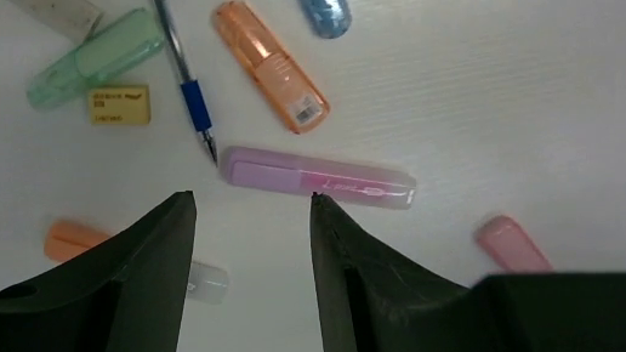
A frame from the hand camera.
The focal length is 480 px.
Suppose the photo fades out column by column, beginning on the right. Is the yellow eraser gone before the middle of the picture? no
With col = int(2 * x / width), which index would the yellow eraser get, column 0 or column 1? column 0
